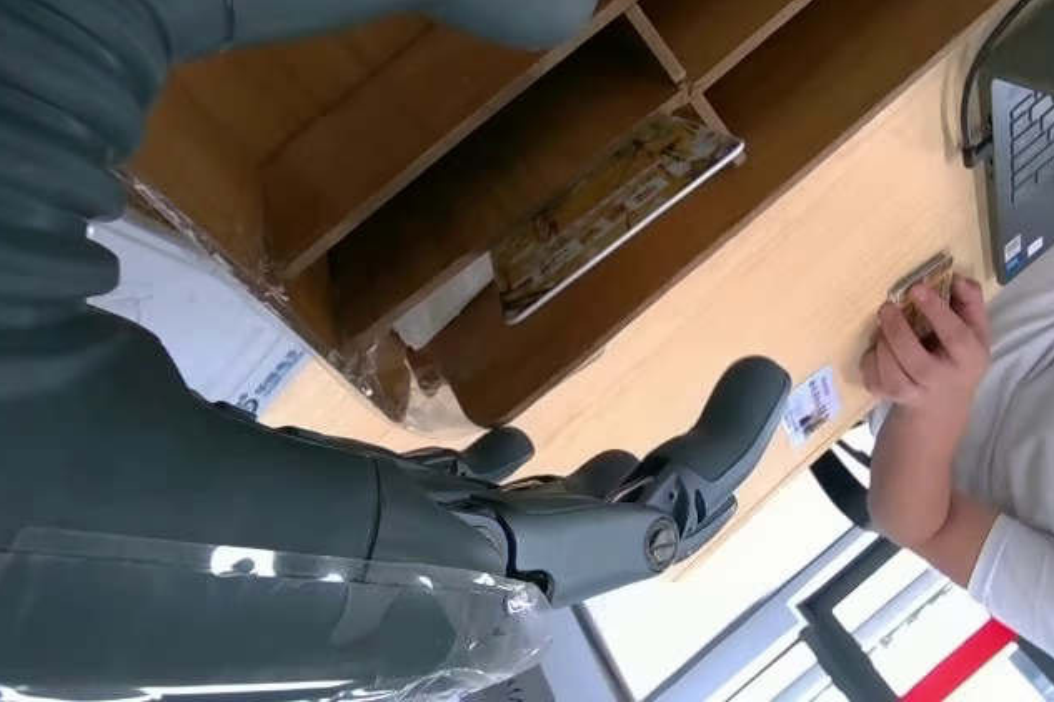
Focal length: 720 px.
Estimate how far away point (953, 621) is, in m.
3.846
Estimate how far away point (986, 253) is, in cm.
57.3
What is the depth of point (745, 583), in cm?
304.6
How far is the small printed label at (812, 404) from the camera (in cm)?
58.9
